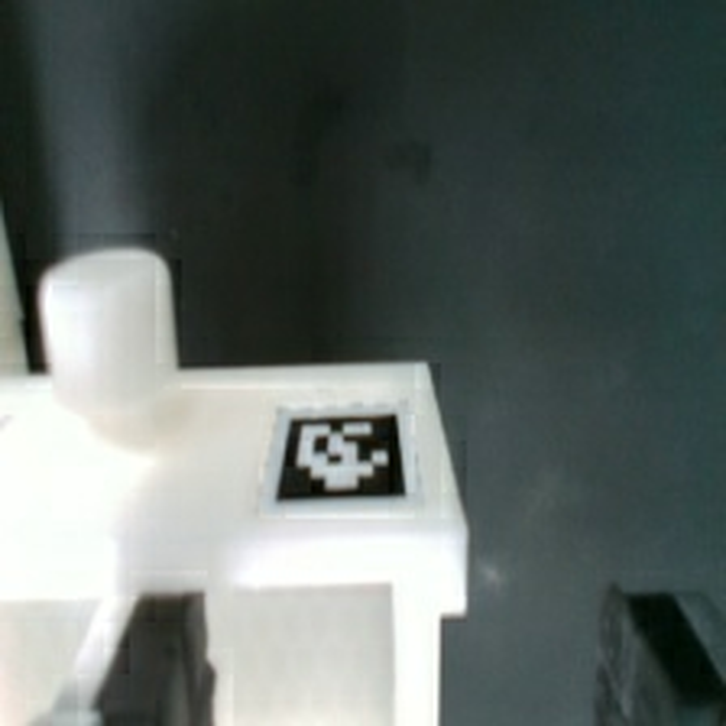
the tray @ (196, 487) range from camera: 3 in
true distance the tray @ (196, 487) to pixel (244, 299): 3 in
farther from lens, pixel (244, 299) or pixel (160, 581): pixel (244, 299)
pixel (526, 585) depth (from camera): 7 in
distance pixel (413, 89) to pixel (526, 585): 4 in
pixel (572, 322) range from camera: 6 in
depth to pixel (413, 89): 6 in
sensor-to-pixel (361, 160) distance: 6 in
